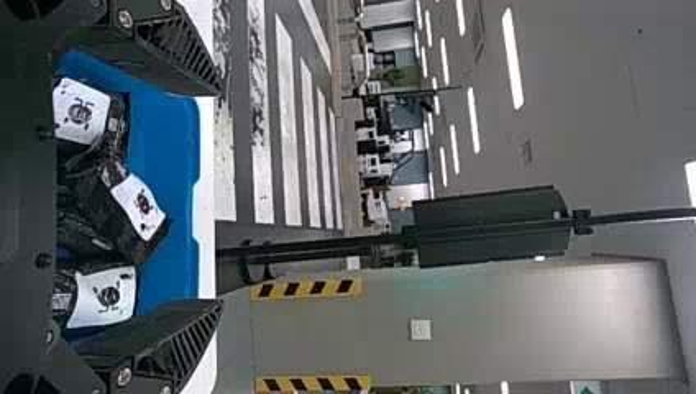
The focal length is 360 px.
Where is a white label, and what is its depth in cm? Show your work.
Pixel: (132, 192)
Edges: (123, 181), (155, 229)
Apparent size = √((155 − 123)² + (229 − 181)²) = 58 px
Real size ≈ 6.0 cm
Distance from the camera = focal length × real size ÷ apparent size = 360 × 6.0 ÷ 58 = 37.2 cm
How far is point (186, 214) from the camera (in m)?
0.48
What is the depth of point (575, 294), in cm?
223.5
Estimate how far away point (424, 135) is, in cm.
834.6
